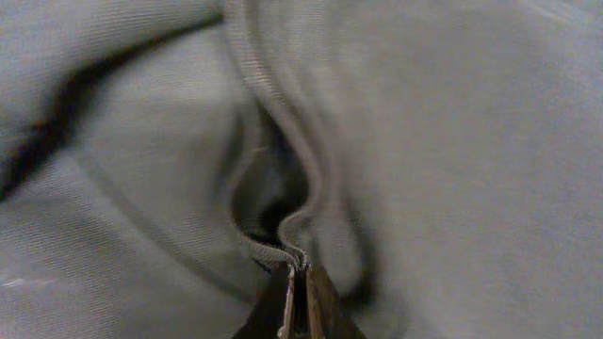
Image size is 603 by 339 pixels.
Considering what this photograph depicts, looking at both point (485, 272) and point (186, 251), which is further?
point (485, 272)

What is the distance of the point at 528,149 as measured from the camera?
0.136 meters

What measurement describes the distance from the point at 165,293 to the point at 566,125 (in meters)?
0.186

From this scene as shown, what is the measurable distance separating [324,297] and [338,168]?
0.060 m

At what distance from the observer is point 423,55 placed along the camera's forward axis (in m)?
0.131

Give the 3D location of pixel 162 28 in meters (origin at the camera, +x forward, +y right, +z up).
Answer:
(0.110, -0.050, 0.051)

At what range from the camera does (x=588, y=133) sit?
14.2cm

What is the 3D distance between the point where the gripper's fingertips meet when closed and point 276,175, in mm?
39

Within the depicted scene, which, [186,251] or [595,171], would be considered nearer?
[186,251]

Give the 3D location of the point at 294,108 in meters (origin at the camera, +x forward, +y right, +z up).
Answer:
(0.116, -0.002, 0.023)

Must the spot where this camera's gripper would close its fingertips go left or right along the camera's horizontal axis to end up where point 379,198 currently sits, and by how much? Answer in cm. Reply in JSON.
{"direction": "right", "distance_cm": 3.3}

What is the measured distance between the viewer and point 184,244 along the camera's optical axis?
0.108 m

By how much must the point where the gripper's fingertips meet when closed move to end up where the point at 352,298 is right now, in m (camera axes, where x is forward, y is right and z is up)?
(0.025, 0.021, -0.016)

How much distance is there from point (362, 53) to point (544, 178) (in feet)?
0.327

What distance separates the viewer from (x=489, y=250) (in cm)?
13.0

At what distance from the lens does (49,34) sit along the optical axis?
0.338 feet

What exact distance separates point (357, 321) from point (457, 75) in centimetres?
11.2

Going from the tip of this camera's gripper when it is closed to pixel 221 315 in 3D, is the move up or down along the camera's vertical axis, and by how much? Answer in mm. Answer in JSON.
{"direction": "down", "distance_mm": 18}

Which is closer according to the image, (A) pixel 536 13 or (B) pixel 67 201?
(B) pixel 67 201

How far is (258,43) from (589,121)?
0.512ft

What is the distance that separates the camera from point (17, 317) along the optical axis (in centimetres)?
10.0

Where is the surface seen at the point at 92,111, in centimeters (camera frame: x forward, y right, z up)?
(10.8, -7.3, 2.0)

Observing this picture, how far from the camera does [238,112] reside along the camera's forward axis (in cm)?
11.3

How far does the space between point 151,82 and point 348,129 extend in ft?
0.250

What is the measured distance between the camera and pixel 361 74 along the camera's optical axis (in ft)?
0.412
